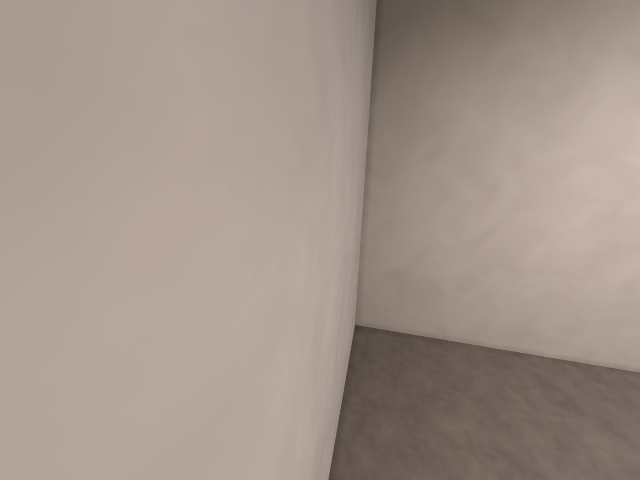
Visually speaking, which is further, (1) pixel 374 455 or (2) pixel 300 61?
(1) pixel 374 455

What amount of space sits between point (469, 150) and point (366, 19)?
109.0 cm

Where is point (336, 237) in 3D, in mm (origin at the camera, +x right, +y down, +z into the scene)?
(56, -8, 801)

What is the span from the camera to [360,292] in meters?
2.225

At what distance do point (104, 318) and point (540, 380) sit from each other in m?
2.611

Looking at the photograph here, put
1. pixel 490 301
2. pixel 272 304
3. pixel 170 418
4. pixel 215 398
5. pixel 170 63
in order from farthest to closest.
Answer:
pixel 490 301, pixel 272 304, pixel 215 398, pixel 170 418, pixel 170 63

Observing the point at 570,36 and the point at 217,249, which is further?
the point at 570,36

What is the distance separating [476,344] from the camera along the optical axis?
2.101m

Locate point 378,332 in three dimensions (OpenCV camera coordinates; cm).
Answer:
(55.5, 87.8, 224.8)

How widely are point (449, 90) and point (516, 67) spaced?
1.243ft

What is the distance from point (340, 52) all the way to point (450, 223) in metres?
1.609

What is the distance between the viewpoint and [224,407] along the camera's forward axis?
0.764ft

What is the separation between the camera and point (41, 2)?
9.0cm

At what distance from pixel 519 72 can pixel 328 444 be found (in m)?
2.356

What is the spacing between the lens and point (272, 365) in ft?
1.130

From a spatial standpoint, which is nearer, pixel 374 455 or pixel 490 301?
pixel 374 455

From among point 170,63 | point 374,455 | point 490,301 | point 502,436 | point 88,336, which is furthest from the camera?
point 490,301

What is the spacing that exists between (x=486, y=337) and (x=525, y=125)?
1.679 meters

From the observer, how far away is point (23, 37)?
3.38 inches

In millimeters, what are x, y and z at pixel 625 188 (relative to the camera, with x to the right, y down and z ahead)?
(1969, -332, 1527)

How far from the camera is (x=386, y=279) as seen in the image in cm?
212.1

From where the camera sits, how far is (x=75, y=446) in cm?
11.3

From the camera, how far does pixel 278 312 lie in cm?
34.9
